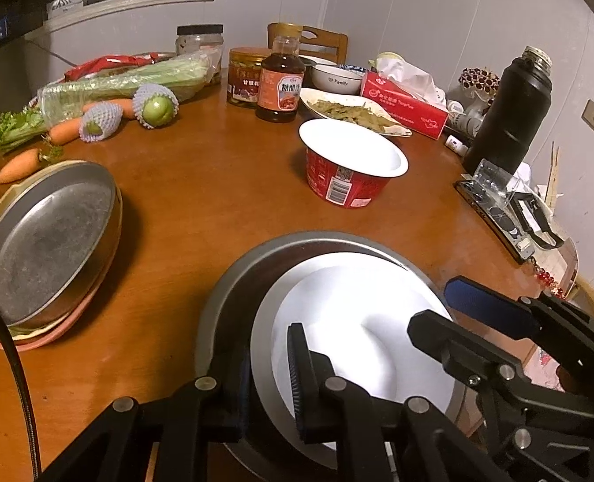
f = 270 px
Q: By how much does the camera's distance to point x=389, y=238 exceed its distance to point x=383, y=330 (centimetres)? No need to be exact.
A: 10 centimeters.
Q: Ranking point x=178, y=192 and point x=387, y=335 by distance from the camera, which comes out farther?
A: Point x=178, y=192.
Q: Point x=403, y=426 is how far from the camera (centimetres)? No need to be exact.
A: 6 centimeters.
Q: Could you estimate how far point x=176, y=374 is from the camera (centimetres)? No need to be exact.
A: 13 centimeters.
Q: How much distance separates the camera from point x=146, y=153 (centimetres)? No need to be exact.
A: 27 centimeters.
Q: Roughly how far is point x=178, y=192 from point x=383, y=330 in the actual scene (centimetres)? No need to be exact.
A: 21 centimeters.
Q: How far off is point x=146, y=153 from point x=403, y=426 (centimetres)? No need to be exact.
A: 33 centimeters.
